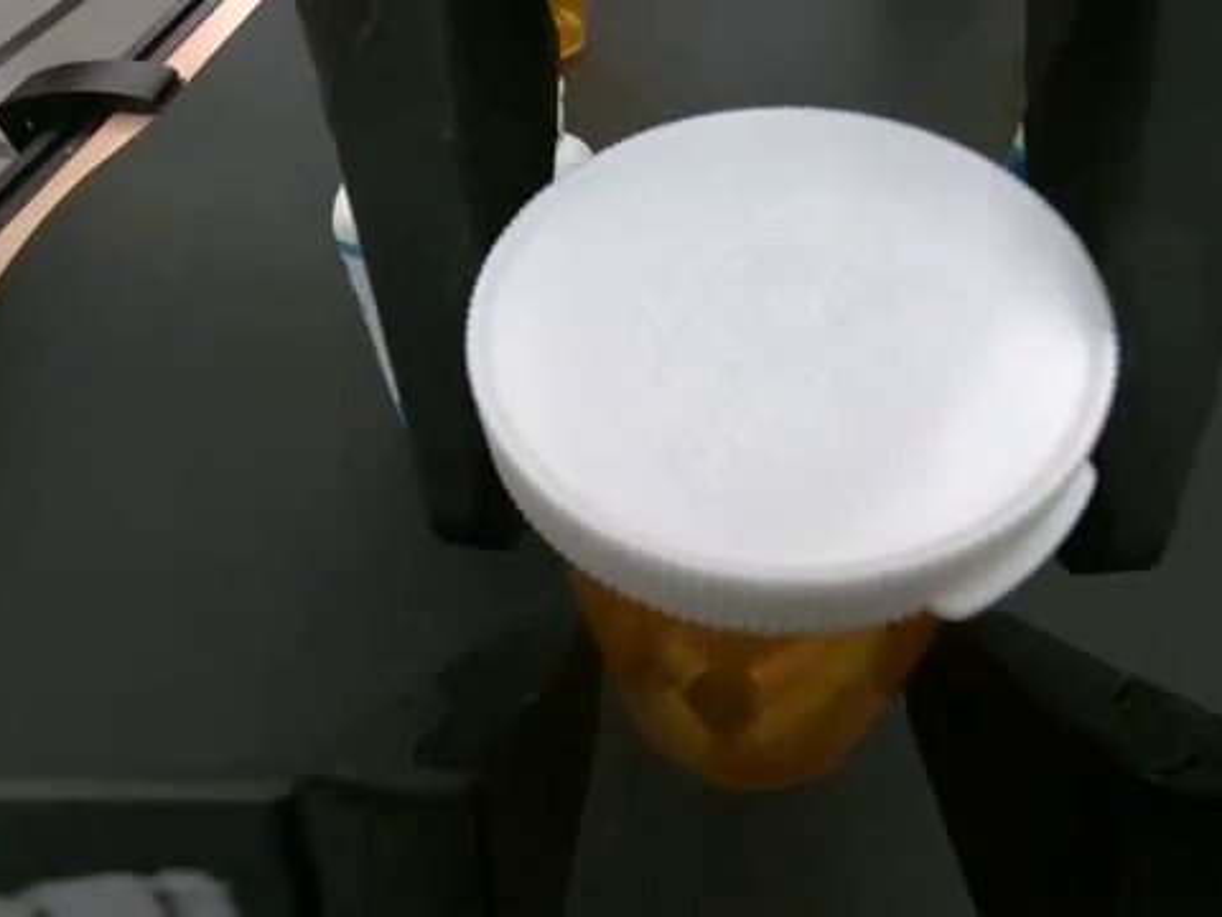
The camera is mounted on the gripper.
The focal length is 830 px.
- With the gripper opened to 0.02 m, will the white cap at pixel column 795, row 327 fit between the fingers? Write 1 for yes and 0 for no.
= 0
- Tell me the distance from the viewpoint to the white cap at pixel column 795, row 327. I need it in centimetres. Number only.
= 6.1
